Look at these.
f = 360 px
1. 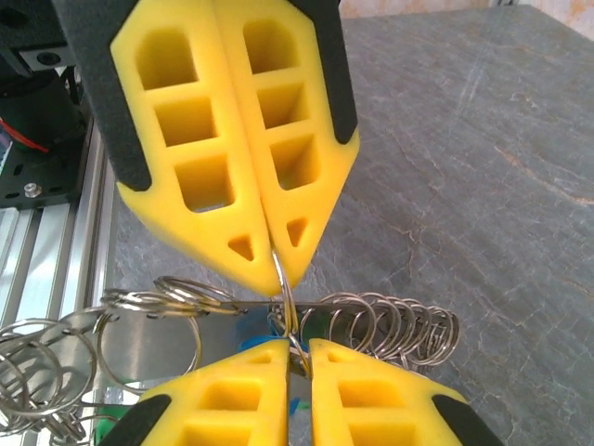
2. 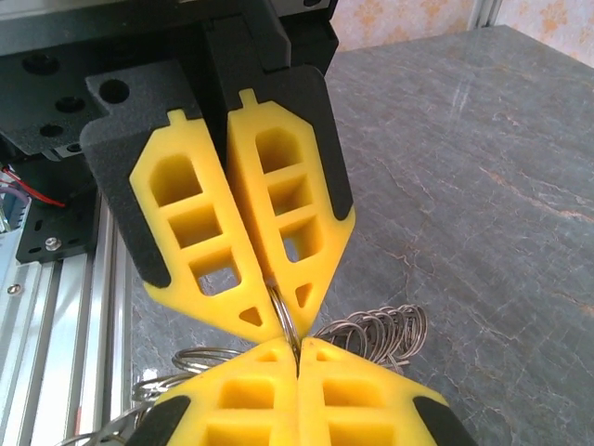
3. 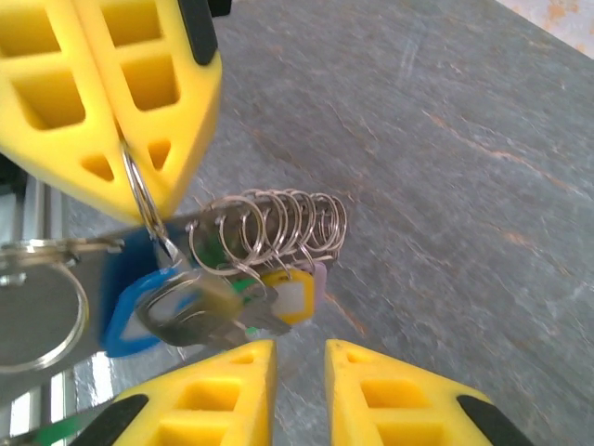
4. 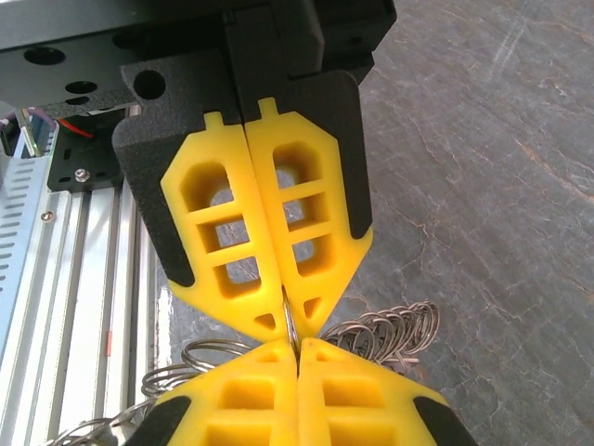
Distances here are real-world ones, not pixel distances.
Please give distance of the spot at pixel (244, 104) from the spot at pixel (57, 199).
~354 mm
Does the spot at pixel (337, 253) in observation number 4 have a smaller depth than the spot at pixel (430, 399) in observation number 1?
nope
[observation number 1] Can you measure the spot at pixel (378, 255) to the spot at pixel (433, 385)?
~232 mm
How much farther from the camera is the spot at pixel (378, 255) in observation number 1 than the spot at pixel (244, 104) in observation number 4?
218 mm
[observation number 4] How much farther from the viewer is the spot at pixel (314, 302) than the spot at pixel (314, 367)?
~25 mm
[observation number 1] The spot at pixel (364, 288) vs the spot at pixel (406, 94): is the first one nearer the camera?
yep
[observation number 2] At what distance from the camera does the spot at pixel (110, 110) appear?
~81 mm
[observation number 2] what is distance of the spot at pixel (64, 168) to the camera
~365 mm
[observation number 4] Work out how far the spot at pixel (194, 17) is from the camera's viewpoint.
~71 mm
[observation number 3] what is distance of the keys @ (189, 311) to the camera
~99 mm
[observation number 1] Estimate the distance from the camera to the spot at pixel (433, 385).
~68 mm
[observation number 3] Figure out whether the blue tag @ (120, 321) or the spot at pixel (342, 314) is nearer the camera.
the blue tag @ (120, 321)
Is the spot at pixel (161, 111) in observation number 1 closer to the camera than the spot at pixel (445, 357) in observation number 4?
yep
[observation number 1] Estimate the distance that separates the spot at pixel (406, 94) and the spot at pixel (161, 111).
~440 mm
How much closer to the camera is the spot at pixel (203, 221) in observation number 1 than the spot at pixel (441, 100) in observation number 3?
369 mm
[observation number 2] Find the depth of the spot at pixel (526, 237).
~342 mm
